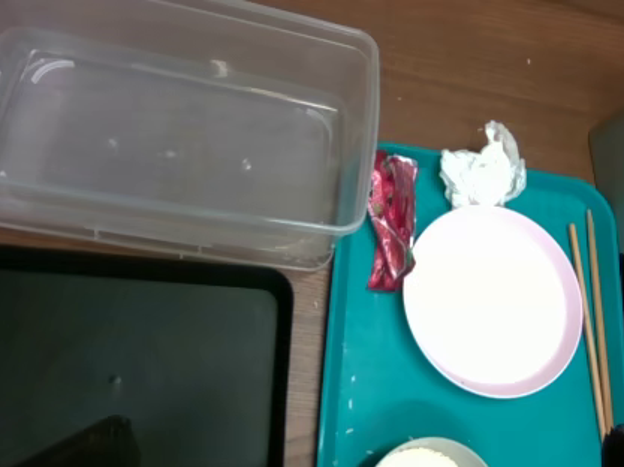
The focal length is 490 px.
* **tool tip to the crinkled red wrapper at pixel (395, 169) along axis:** 39.0 cm
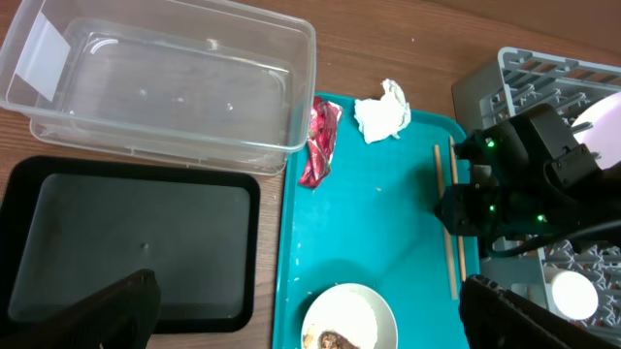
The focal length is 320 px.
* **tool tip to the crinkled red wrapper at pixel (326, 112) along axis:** 38.8 cm
